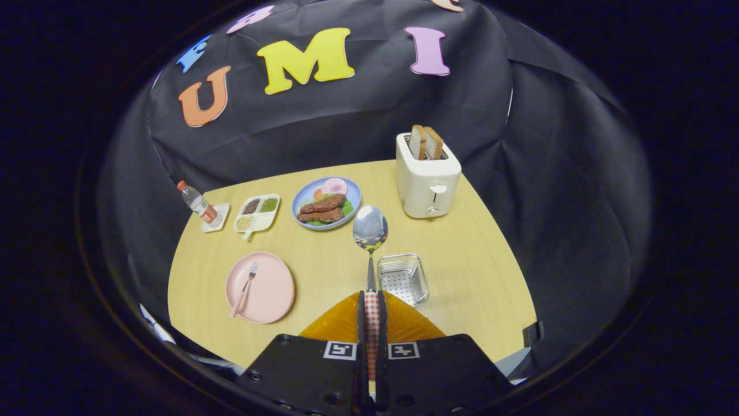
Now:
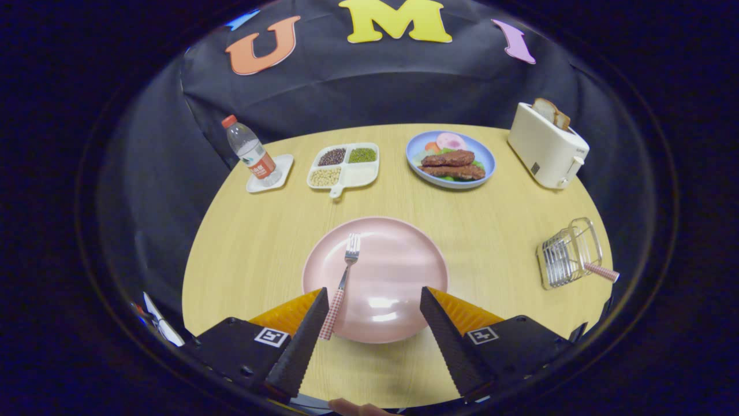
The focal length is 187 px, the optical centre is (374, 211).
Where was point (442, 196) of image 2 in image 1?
[311, 236]
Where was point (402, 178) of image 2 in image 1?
[289, 223]
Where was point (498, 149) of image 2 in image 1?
[383, 185]
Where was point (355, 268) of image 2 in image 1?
[252, 284]
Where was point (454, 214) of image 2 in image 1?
[314, 250]
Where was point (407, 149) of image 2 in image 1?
[295, 199]
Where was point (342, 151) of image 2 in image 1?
[257, 201]
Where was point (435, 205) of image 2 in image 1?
[304, 244]
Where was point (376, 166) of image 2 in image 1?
[273, 215]
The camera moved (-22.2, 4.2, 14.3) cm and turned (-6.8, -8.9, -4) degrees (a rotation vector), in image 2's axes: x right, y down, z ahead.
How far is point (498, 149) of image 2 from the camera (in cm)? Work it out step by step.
Match in image 1: (383, 185)
Lens distortion: too large to triangulate
Depth ≈ 40.0 cm
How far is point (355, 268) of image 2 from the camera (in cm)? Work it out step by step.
Match in image 1: (252, 284)
Lens distortion: too large to triangulate
Depth ≈ 26.4 cm
